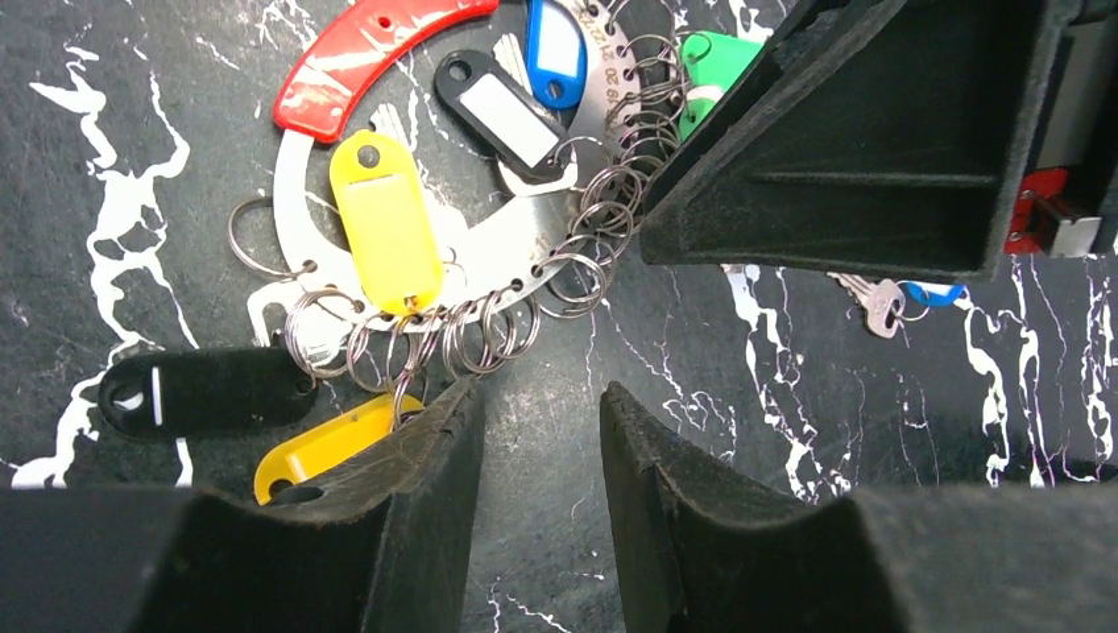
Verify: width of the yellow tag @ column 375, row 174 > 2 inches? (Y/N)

N

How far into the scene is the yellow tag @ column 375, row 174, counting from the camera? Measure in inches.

5.9

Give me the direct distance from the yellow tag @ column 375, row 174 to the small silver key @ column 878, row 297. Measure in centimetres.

21.9

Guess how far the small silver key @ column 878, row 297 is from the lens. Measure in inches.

9.9

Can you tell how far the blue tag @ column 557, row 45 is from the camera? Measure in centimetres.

18.6

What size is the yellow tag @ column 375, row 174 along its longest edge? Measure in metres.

0.049

